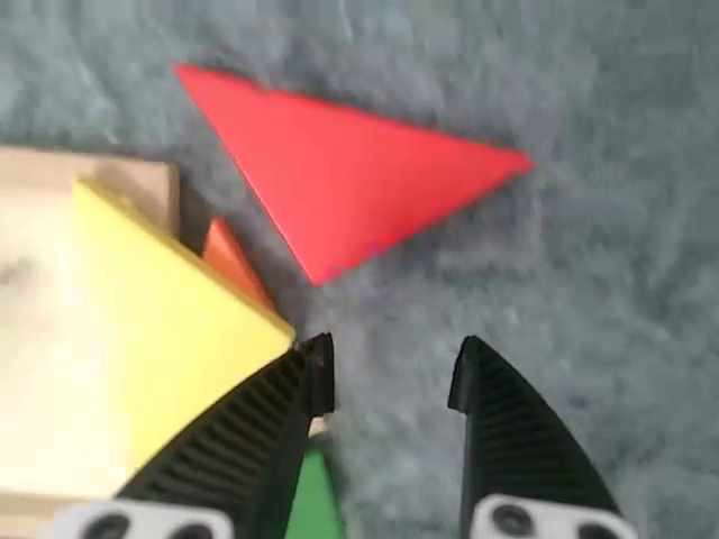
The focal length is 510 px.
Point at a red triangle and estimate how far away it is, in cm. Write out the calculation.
Position in the image: (348, 168)
Opposite edges: (310, 281), (356, 110)
Span in pixels = √((356 − 310)² + (281 − 110)²) = 177 px
True span ≈ 4.8 cm
Depth = focal length × true span / span in pixels = 510 × 4.8 / 177 = 13.8 cm
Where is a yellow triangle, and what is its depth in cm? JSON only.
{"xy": [169, 325], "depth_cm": 14.5}
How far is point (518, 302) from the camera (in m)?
0.153
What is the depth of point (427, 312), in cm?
15.5
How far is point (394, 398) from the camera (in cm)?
16.2
